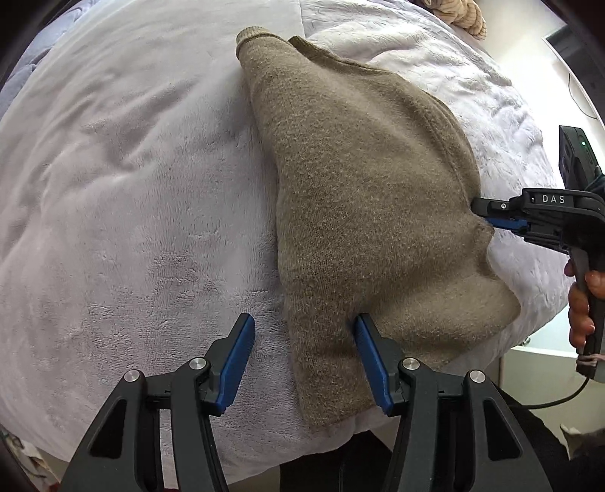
(1) How far does the camera sit from pixel [321, 309] in millimetres?
Solution: Roughly 105 millimeters.
(2) How far does the camera sit from the sweater at [363, 197] in millimetres?
Solution: Roughly 111 millimeters.
(3) How far does the camera sit from pixel [385, 208] in millimetres?
Solution: Roughly 115 millimeters.
(4) How far does the camera sit from the blanket at [132, 189] in millimetres?
Solution: Roughly 120 millimeters.
(5) How far does the camera sit from pixel [357, 209] in millimetres?
Solution: Roughly 109 millimeters.
(6) How far does the camera sit from pixel [169, 337] in millimetres?
Solution: Roughly 111 millimeters.
(7) Please report the distance between the lens and pixel [368, 248]. Answer in millimetres.
Solution: Roughly 108 millimeters.
